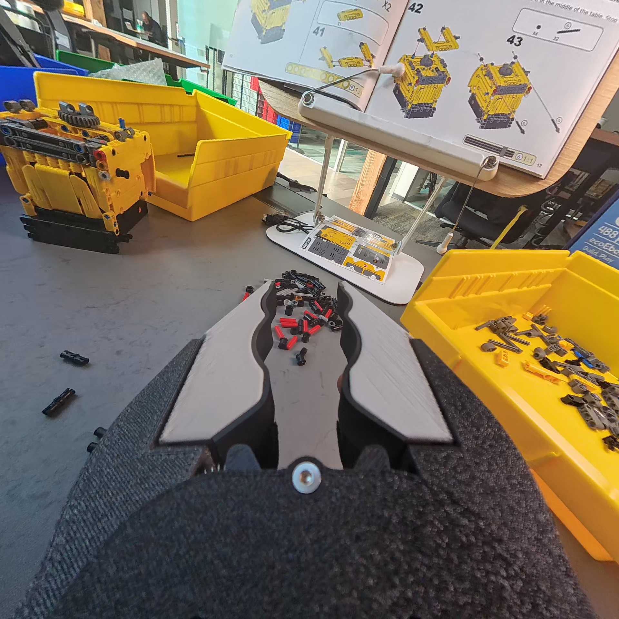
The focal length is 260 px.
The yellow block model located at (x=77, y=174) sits 22.6 cm from the camera.
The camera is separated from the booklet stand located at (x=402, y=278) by 37.6 cm.
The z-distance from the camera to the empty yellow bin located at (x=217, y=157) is 32.6 cm.
